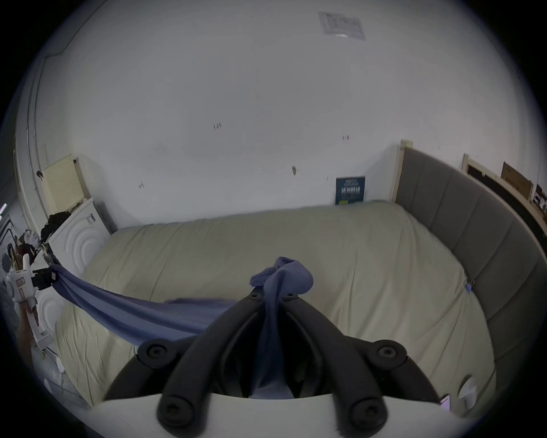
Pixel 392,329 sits 26.8 centimeters from the camera.
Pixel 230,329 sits 6.1 centimeters from the camera.
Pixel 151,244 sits 72.4 centimeters from the camera.
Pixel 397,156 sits 68.4 centimeters from the camera.
